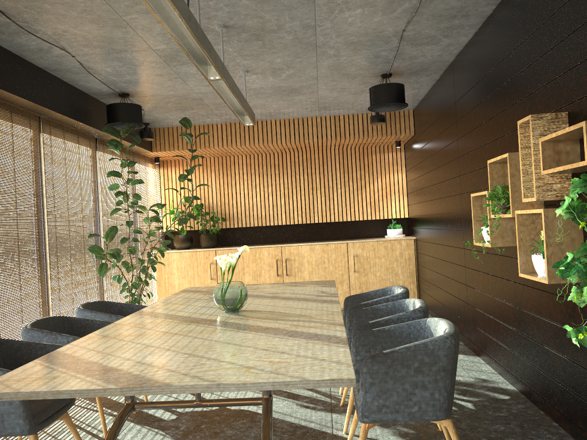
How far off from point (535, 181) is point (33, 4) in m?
4.02

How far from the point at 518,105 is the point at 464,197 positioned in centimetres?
190

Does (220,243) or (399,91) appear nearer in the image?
(399,91)

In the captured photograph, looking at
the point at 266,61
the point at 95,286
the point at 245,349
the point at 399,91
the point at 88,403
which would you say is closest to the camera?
the point at 245,349

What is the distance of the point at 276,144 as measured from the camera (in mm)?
8935

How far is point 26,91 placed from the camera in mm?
5242

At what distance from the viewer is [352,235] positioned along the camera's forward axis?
401 inches

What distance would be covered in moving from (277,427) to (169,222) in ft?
22.1

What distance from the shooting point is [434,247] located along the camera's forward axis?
7.78m

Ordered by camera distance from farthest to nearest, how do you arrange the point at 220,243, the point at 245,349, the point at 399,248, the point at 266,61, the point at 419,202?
the point at 220,243 > the point at 399,248 > the point at 419,202 > the point at 266,61 > the point at 245,349

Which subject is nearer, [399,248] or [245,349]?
[245,349]

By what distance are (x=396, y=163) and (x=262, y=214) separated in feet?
9.42

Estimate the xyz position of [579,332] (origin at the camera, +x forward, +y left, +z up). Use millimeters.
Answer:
(2004, -1129, -444)

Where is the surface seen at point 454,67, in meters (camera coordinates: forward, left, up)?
(6.06, -1.93, 1.82)

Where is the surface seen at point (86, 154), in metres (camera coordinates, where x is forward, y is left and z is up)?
(7.08, 2.88, 0.91)

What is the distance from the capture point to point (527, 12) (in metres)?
3.95

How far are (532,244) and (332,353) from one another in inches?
77.4

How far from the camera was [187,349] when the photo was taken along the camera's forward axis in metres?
2.99

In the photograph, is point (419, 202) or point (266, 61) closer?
point (266, 61)

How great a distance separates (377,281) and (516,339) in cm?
478

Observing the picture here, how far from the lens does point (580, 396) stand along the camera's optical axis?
346cm

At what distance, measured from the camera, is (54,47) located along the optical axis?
4971 millimetres

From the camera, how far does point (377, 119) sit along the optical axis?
8306 mm
